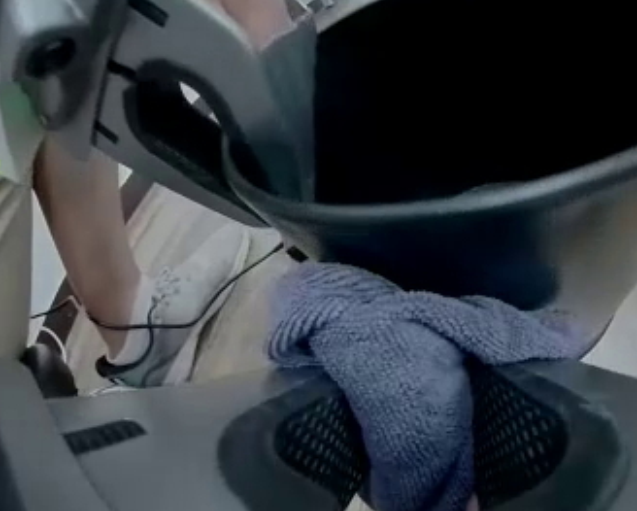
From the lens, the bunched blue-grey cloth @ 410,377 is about 74 mm away.
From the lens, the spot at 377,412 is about 76 mm away.
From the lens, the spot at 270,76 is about 91 mm away.
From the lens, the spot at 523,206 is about 56 mm away.
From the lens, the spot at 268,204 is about 87 mm away.
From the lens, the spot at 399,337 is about 76 mm away.
